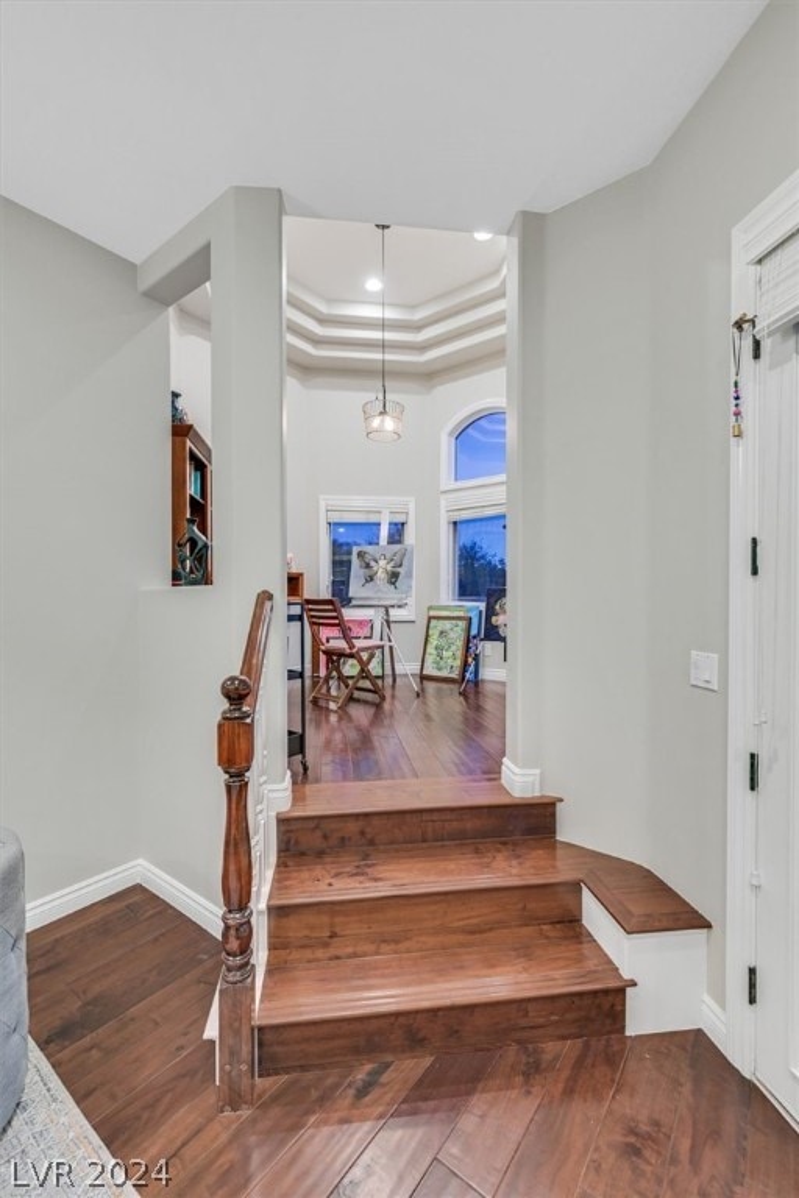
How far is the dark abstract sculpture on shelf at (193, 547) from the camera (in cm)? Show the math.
Endpoints: (193, 518), (189, 584)
Physical size ≈ 36.6 cm
Size in the image = √((193 - 189)² + (584 - 518)²) = 66 px
Focal length ≈ 530 px
Distance = focal length × physical size / size in the image = 530 × 36.6 / 66 = 293.9 cm
